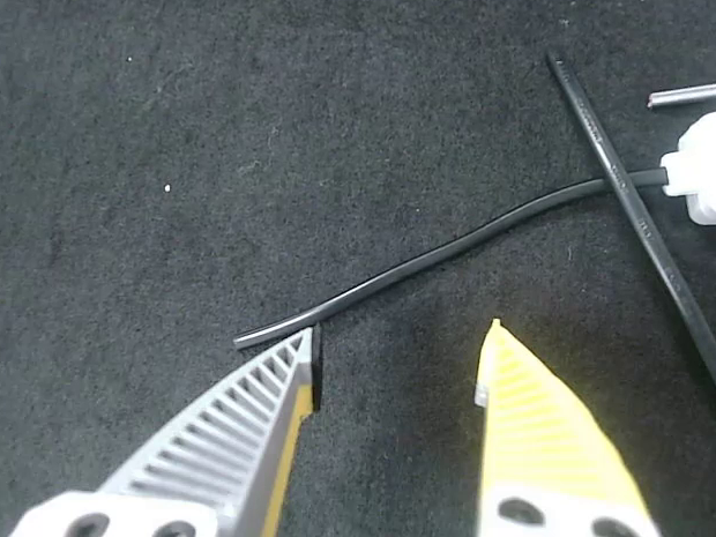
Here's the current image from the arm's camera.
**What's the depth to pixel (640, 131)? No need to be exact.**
0.16 metres

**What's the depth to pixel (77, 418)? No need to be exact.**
0.16 metres

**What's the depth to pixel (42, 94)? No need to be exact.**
0.18 metres

